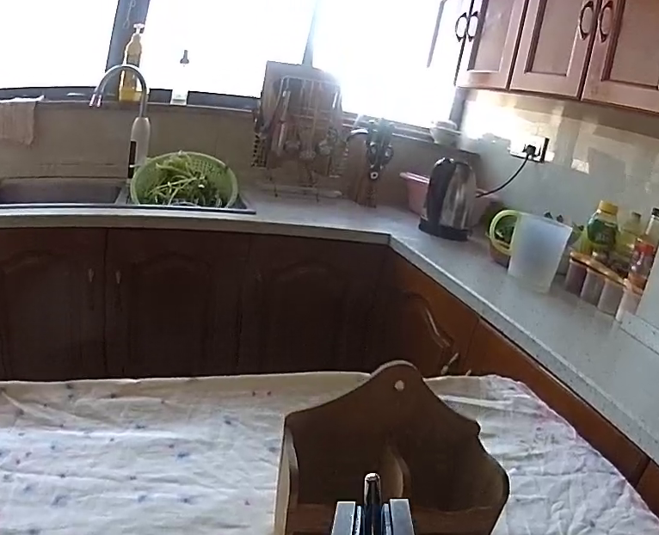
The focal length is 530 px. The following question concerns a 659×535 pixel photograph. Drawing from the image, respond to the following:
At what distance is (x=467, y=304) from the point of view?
102.9 cm

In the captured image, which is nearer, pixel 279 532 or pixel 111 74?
pixel 279 532

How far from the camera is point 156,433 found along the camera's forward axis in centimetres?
50.8

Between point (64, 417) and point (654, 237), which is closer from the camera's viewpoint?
point (64, 417)

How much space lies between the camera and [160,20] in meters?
1.69

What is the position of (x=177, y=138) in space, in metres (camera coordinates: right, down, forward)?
(-0.492, -0.435, 1.665)

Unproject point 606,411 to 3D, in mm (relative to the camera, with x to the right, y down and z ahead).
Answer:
(391, 189, 655)

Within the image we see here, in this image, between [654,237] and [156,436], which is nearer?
[156,436]

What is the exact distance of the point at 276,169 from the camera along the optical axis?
166.2cm

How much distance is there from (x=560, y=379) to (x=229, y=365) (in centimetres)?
88.4

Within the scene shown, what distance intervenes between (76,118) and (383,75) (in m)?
1.13

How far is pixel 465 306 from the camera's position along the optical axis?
1.04 meters

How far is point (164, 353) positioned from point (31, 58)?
4.059ft

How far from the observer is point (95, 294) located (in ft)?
3.96

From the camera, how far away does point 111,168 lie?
1611 mm

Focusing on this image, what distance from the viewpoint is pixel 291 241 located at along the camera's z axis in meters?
1.32

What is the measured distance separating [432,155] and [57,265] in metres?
1.33

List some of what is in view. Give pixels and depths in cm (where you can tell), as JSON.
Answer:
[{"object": "wooden utensil holder", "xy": [392, 470]}, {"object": "cloth-covered table", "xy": [65, 505], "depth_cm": 38.6}]
